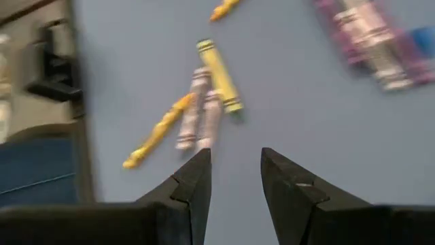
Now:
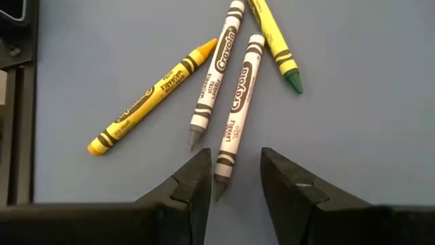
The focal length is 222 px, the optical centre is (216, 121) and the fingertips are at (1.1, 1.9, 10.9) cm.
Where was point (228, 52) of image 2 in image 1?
[200, 101]
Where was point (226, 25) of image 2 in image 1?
[196, 84]
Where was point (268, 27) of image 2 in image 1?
[221, 84]
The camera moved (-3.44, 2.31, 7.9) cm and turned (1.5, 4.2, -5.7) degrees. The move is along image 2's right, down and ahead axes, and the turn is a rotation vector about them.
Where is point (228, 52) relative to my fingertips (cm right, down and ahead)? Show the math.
Match in image 1: (200, 101)
Lens distortion: small
With the camera's turn undone = (200, 101) rotated by (-1.5, -4.2, 5.7) degrees = (185, 104)
Shift in y = 104 - 52 = 52 px
Pixels from centre = 104 - 121 = -17 px
Depth = (focal length * move down - pixels from centre * move ahead) / shift = (222 * 2.31 - (-17) * 7.9) / 52 = (512.82 - (-134.3)) / 52 = 647.12 / 52 = 12.4 cm
Right of the camera = (x - centre x) * depth / focal length = (228 - 216) * 12.4 / 222 = 0.7 cm
Down from the camera = (y - centre y) * depth / focal length = (52 - 121) * 12.4 / 222 = -3.9 cm
From the fingertips = (right, down, depth) - fingertips = (0.7, -3.9, 12.4) - (1.1, 1.9, 10.9) = (-0.4, -5.8, 1.5) cm
Between the fingers? no
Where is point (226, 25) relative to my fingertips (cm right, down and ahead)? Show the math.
Match in image 1: (196, 84)
Lens distortion: small
With the camera's turn undone = (196, 84) rotated by (-1.5, -4.2, 5.7) degrees = (183, 87)
Shift in y = 87 - 25 = 62 px
Pixels from centre = 87 - 121 = -34 px
Depth = (focal length * move down - pixels from centre * move ahead) / shift = (222 * 2.31 - (-34) * 7.9) / 62 = (512.82 - (-268.6)) / 62 = 781.42 / 62 = 12.6 cm
Right of the camera = (x - centre x) * depth / focal length = (226 - 216) * 12.6 / 222 = 0.6 cm
Down from the camera = (y - centre y) * depth / focal length = (25 - 121) * 12.6 / 222 = -5.4 cm
From the fingertips = (right, down, depth) - fingertips = (0.6, -5.4, 12.6) - (1.1, 1.9, 10.9) = (-0.5, -7.3, 1.7) cm
Between the fingers? no
